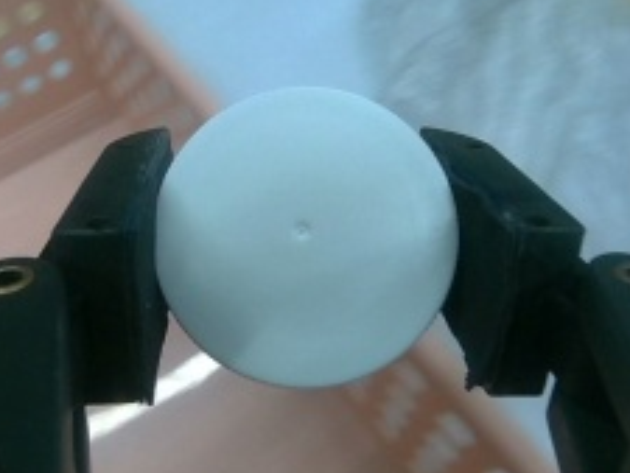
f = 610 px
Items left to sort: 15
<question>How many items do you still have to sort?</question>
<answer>I still have 15 items to sort.</answer>
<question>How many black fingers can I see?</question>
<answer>Two fingers.</answer>
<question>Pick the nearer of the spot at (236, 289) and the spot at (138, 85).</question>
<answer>spot at (236, 289)</answer>
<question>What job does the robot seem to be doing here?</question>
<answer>It seems to be picking up or placing a round, pale object over a basket.</answer>
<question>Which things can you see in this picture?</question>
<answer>I can see a smooth, round whitish object, a dark gripper and a pinkish-orange basket with holes.</answer>
